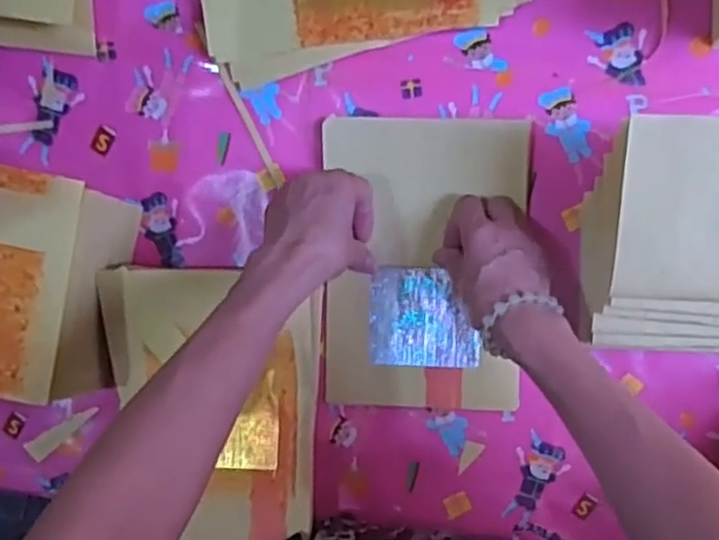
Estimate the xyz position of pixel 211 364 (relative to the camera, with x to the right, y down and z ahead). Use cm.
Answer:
(-8.2, 5.5, 40.2)

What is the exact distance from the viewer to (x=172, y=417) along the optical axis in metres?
0.374

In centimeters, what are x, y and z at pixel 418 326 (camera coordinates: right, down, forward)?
(5.1, 4.9, 58.7)

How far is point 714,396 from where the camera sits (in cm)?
55.9

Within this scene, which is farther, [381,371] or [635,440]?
[381,371]

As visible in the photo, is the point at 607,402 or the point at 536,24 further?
the point at 536,24

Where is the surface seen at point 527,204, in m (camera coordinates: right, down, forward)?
(0.138, -0.051, 0.577)

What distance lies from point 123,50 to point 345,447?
0.372 meters

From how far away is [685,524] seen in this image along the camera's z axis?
0.346 meters

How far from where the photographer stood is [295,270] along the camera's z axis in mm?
460

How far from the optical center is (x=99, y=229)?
1.803 feet

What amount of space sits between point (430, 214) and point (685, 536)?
31.5 cm

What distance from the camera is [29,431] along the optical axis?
628mm

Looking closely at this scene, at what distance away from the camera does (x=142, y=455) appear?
1.170 ft

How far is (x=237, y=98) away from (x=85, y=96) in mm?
125

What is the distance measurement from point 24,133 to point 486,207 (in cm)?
38.7

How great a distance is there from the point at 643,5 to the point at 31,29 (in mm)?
481

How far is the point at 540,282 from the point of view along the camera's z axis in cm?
49.7

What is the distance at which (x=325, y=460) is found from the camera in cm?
59.6

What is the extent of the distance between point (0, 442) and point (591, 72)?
0.584 metres

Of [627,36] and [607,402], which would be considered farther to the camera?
[627,36]
